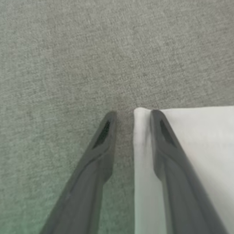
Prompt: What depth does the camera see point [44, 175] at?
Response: Roughly 0.093 m.

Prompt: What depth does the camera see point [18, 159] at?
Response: Roughly 0.095 m.

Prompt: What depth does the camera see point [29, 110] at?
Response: Roughly 0.101 m.

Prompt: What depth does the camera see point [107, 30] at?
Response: Roughly 0.109 m.

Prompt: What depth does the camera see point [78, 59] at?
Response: Roughly 0.106 m.

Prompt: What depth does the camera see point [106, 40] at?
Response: Roughly 0.108 m.

